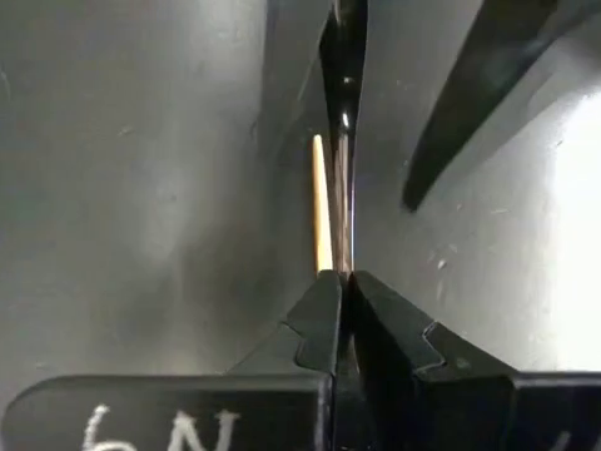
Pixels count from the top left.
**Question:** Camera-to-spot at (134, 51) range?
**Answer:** about 188mm

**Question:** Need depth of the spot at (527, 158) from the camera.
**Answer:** about 220mm

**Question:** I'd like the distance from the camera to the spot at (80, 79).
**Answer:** about 182mm

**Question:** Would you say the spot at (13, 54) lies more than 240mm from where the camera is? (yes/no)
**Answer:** no

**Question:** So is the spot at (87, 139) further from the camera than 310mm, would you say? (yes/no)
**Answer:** no

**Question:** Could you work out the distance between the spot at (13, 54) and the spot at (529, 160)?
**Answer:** about 257mm

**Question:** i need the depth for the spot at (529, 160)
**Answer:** about 220mm

